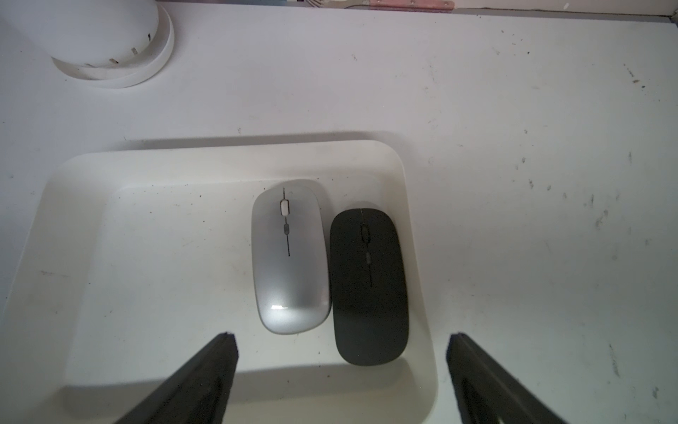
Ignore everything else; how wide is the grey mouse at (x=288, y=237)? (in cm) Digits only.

5.6

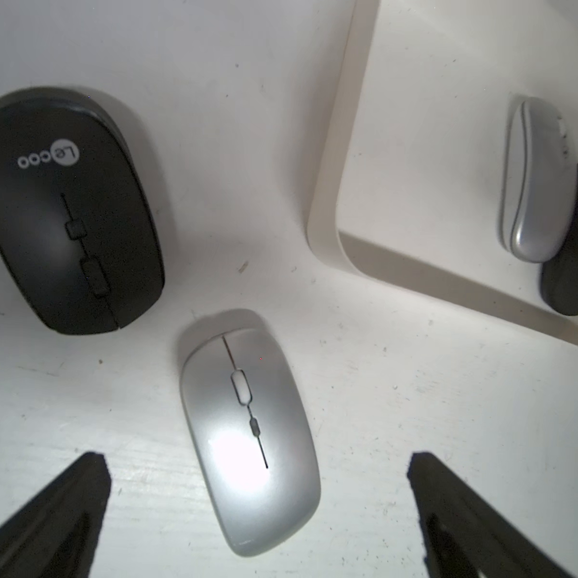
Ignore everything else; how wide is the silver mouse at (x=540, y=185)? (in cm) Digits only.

4.9

